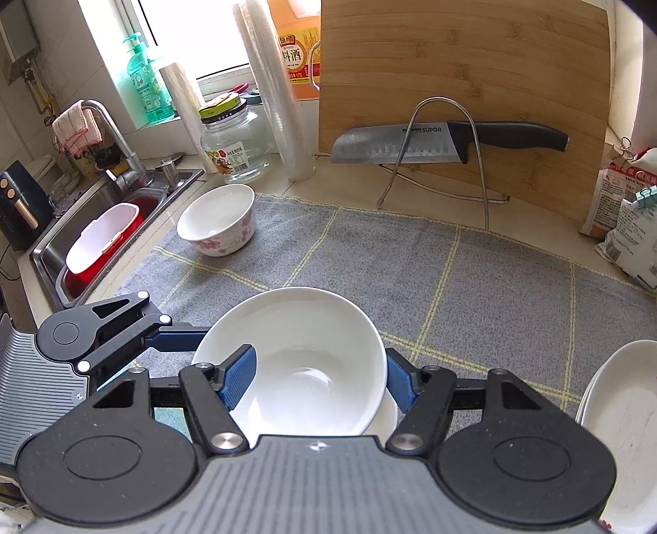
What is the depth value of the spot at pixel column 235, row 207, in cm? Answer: 40.5 cm
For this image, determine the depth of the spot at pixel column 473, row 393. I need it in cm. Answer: 8.1 cm
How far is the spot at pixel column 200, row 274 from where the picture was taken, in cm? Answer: 37.5 cm
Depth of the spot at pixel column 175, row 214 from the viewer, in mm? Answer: 500 mm
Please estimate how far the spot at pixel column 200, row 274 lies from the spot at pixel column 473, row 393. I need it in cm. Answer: 35.7 cm
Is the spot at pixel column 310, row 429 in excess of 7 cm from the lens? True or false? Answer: True
